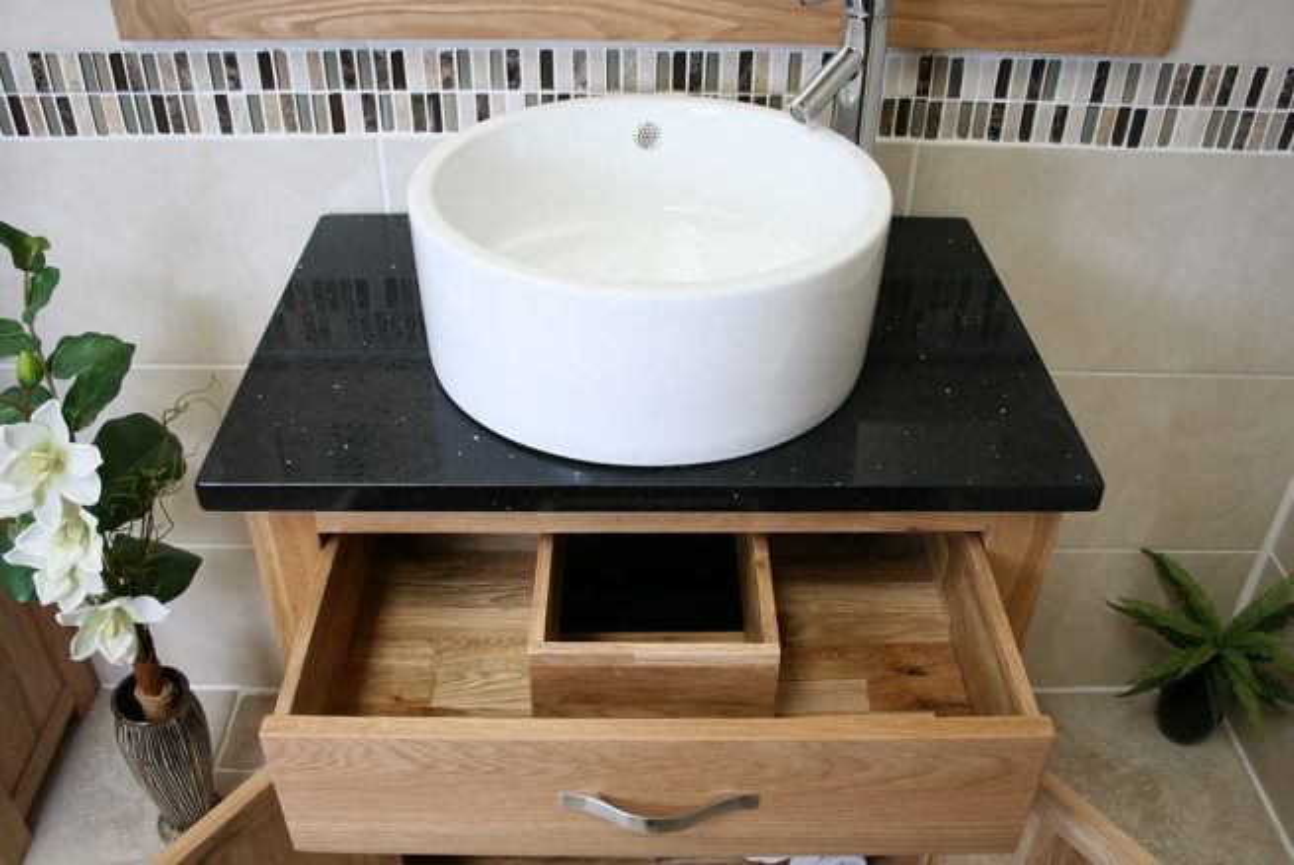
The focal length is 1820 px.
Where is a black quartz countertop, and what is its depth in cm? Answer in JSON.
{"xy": [427, 453], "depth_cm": 166.5}
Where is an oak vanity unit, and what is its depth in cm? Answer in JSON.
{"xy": [720, 658], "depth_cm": 163.2}
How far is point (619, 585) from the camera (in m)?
1.965
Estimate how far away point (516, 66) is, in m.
1.954
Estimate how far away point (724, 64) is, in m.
1.954
